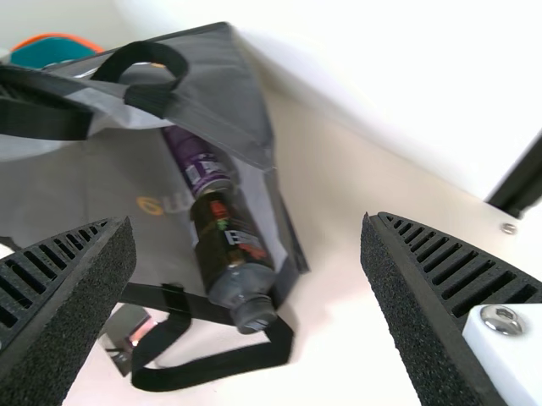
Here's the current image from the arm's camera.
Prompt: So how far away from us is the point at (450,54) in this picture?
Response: It's roughly 0.315 meters from the lens.

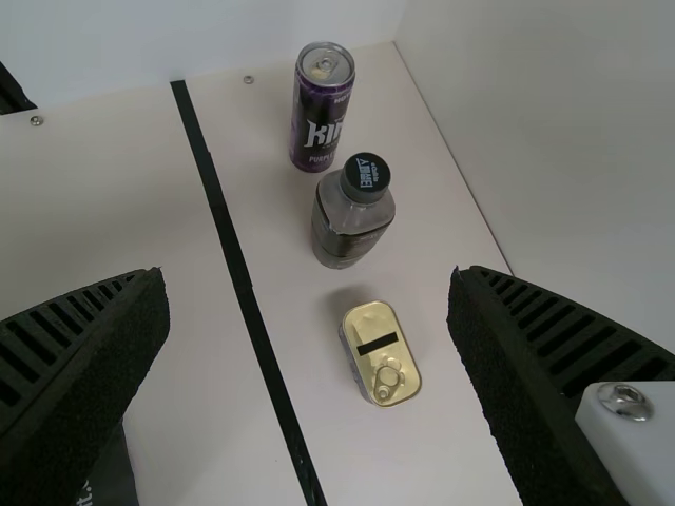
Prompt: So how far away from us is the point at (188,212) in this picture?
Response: It's roughly 0.475 meters from the lens.

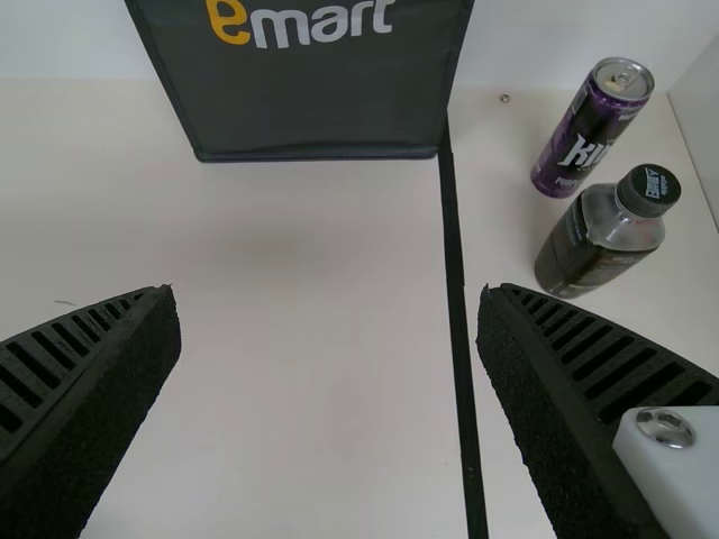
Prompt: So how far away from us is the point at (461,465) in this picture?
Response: It's roughly 0.396 meters from the lens.

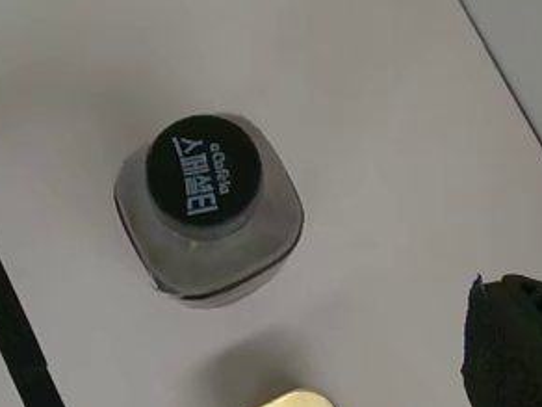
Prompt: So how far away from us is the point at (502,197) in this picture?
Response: It's roughly 0.416 meters from the lens.

